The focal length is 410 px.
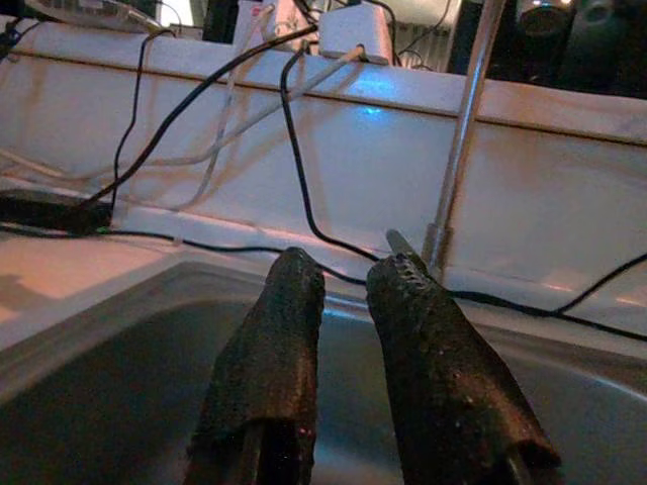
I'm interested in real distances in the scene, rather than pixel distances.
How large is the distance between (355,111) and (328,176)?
7.6cm

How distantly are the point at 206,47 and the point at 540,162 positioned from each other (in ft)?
1.23

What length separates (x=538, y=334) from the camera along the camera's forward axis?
0.40 metres

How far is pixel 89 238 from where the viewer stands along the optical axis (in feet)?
1.54

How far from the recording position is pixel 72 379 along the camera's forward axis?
10.29 inches

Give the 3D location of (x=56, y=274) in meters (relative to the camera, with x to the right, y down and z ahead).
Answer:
(-0.245, 0.034, 0.367)

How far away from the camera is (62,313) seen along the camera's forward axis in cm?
30.2

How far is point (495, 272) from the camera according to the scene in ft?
1.48

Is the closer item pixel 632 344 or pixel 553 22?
pixel 553 22

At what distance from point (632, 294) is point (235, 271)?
427mm

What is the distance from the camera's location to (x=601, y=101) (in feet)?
1.22

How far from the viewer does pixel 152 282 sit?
38.0 cm

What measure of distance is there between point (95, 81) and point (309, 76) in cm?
27.0

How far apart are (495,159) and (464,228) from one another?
0.262ft

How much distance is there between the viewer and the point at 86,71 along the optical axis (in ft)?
1.58

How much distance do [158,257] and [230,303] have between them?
0.12m

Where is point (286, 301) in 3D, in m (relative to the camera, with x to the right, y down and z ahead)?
(-0.007, 0.012, 0.076)

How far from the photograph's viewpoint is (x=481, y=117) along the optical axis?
1.316ft

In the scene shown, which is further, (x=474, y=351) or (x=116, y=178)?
(x=116, y=178)

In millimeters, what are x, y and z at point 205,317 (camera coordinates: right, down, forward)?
(-110, 75, 376)

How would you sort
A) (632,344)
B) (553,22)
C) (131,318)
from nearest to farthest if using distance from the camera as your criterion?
1. (553,22)
2. (131,318)
3. (632,344)

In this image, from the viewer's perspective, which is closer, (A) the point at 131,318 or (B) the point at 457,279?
(A) the point at 131,318

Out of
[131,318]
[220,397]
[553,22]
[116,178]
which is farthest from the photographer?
[116,178]
